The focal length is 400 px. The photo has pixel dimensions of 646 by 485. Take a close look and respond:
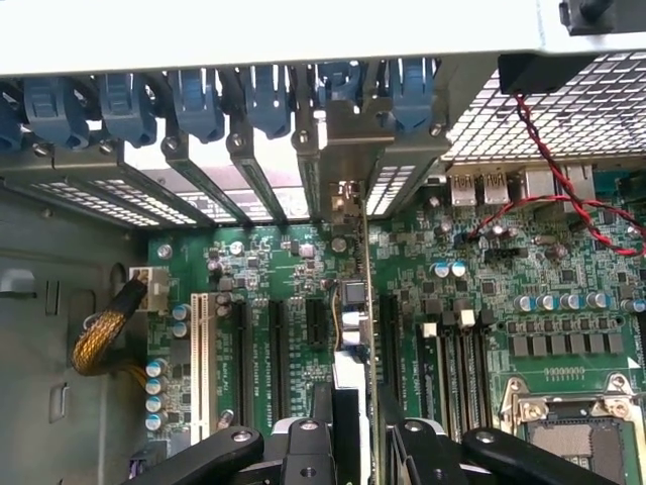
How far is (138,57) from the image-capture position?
0.08 meters

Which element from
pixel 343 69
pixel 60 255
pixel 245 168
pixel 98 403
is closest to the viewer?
pixel 343 69

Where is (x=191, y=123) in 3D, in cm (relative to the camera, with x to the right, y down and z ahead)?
(-3.7, -3.5, 11.2)

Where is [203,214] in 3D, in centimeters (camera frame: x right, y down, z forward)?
(-6.1, -1.7, 20.5)

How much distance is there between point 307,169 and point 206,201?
0.229 feet

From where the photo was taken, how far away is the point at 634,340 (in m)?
0.22

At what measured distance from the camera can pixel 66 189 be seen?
0.14 meters

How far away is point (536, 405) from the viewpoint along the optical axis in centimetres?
21.1

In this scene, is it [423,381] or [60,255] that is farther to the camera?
[423,381]

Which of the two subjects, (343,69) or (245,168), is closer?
(343,69)

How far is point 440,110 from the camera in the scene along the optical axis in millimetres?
123

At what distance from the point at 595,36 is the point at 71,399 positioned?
21.5cm

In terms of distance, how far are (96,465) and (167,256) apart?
107 millimetres

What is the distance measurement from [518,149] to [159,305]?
7.79 inches

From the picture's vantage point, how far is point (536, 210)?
0.22 metres

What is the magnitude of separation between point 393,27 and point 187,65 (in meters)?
0.04

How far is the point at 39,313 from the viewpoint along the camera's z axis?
153 mm

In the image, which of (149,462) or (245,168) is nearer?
(245,168)

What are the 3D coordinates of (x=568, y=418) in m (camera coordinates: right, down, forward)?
(0.133, 0.092, 0.211)

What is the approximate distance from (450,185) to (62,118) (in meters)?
0.18

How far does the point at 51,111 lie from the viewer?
108mm

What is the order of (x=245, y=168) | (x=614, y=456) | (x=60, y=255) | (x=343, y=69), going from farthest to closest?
(x=614, y=456) → (x=60, y=255) → (x=245, y=168) → (x=343, y=69)

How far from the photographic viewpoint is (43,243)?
0.16m
